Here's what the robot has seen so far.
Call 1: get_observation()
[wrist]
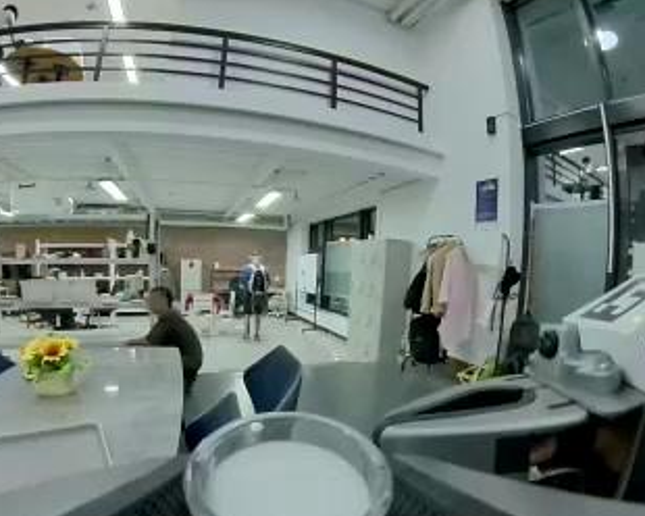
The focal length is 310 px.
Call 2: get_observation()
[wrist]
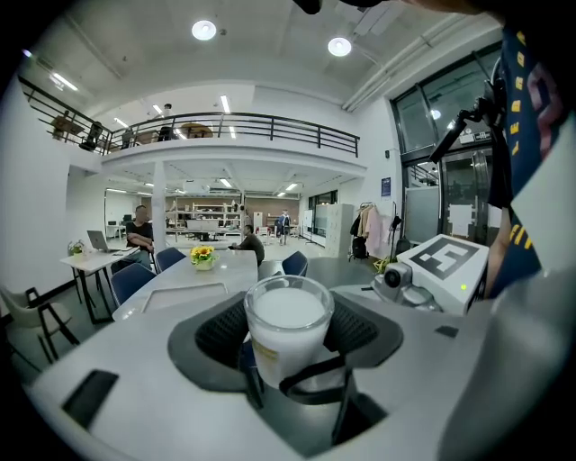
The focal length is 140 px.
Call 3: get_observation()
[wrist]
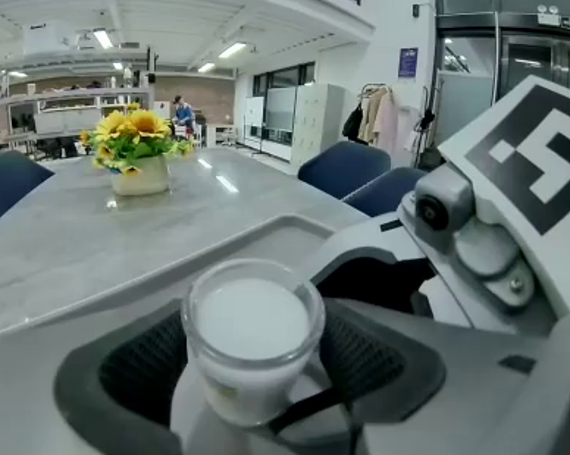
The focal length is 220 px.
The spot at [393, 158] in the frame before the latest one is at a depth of 2.6 m.
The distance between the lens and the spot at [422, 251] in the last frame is 0.1 m.
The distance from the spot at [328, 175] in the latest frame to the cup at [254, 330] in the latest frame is 0.9 m.
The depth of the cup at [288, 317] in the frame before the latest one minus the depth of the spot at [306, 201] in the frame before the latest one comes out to -6.0 m.
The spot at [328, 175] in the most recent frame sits 0.9 m from the camera.
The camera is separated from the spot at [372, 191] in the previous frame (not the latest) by 3.3 m.
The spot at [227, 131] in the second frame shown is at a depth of 2.8 m.
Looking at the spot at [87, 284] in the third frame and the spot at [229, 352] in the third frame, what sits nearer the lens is the spot at [229, 352] in the third frame.
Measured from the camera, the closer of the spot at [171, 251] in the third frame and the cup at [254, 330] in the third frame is the cup at [254, 330] in the third frame.
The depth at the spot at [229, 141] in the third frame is 5.6 m.
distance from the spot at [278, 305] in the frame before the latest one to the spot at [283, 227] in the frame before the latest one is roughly 5.8 m
